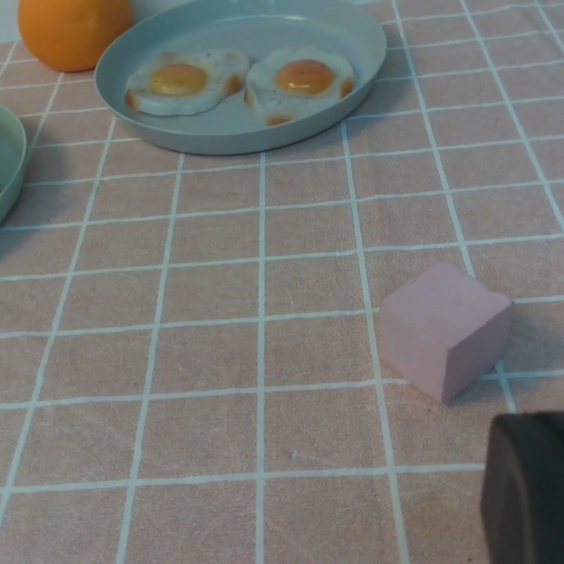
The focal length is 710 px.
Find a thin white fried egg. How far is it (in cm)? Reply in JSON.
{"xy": [184, 83], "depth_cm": 46.3}
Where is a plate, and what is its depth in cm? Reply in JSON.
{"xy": [257, 26], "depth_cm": 52.0}
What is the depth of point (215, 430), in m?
0.282
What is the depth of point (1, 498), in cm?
27.1
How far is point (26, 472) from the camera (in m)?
0.278
